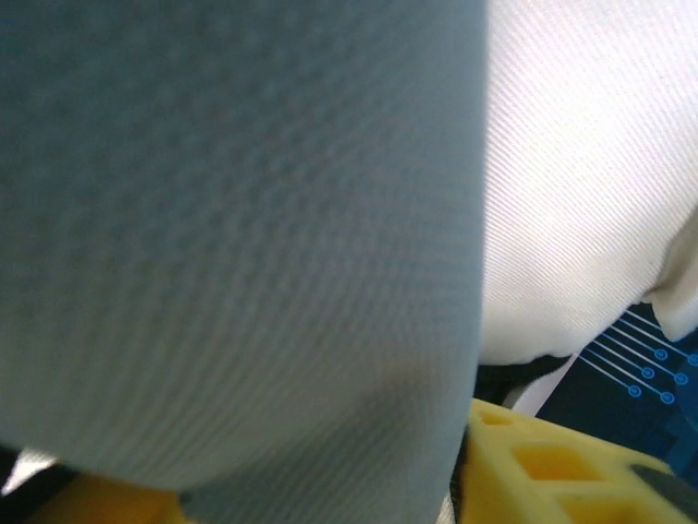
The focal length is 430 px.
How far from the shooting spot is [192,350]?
0.050 metres

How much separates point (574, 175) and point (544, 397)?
64.2 cm

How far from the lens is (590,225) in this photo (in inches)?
4.88

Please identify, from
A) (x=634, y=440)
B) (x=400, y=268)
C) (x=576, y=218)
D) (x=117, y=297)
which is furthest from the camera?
(x=634, y=440)

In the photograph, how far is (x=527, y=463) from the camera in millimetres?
70

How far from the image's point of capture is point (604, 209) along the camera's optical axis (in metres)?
0.121

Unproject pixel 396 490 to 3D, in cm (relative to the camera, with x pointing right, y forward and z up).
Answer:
(0.8, 7.3, -4.0)

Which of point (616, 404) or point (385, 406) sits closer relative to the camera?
point (385, 406)

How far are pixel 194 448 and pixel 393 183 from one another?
4.5 centimetres

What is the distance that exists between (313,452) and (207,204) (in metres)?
0.042

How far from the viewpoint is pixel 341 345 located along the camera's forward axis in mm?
62

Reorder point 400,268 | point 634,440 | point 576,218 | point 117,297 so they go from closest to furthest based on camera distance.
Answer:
point 117,297
point 400,268
point 576,218
point 634,440

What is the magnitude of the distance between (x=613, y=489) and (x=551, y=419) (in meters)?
0.776

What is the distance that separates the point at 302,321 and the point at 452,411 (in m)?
0.039

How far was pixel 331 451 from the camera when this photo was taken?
6.7 centimetres

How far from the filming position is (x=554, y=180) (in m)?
0.114

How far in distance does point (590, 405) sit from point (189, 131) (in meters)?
0.826

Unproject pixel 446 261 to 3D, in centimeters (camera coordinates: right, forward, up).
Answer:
(1.6, 7.2, 0.0)

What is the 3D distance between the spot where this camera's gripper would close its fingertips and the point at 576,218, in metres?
0.085

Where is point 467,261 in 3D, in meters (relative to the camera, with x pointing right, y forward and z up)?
(0.021, 0.075, 0.000)

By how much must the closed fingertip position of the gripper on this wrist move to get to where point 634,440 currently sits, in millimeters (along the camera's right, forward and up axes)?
(450, 571, -249)

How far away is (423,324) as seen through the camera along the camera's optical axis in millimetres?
70

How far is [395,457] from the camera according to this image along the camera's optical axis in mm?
71

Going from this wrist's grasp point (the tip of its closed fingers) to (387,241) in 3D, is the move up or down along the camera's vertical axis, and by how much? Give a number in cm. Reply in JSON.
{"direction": "up", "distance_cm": 3.7}

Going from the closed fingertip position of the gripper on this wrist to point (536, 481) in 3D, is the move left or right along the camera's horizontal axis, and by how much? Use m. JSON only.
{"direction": "right", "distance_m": 0.025}

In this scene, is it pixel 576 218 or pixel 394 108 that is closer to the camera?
pixel 394 108
